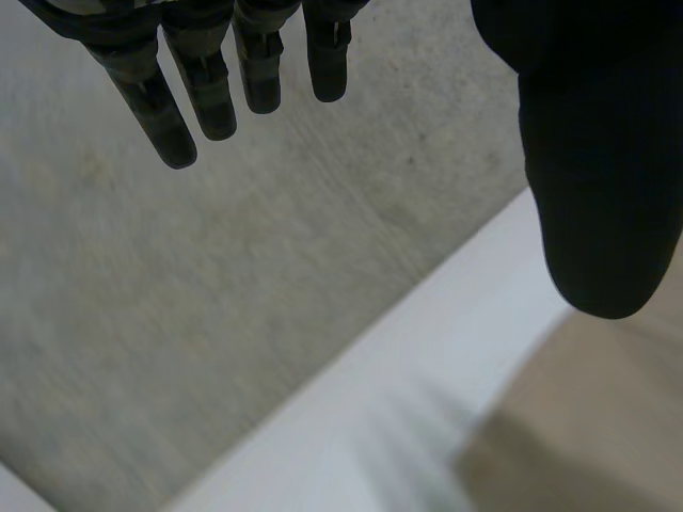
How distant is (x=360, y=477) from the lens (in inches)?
13.89

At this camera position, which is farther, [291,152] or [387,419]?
[291,152]

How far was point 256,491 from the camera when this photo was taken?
0.45 m

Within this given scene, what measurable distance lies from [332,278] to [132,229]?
0.903ft

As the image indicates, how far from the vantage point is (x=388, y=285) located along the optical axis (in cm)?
62.9

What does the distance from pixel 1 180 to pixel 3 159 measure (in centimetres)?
2.6

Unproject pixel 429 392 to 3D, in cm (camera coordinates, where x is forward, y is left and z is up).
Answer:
(39.0, -8.1, -12.4)

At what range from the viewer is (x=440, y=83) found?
628mm

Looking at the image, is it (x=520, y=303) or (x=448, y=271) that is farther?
(x=448, y=271)

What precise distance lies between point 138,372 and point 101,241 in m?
0.18

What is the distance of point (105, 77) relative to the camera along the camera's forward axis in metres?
0.52

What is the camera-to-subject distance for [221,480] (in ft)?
1.74

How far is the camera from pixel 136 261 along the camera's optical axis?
0.55m

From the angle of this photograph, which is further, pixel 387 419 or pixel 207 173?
pixel 207 173

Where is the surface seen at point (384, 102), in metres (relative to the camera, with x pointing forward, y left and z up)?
(0.610, -0.062, 0.229)

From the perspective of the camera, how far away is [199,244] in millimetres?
564

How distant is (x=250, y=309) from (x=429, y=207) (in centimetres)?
30.5

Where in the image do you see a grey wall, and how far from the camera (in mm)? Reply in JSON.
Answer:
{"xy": [213, 310], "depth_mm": 574}
